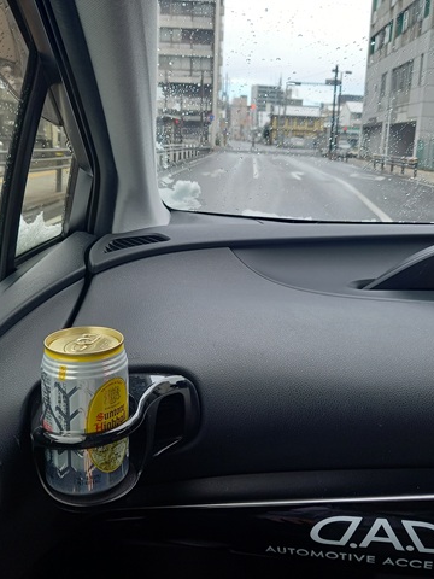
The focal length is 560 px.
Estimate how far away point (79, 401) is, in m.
0.42
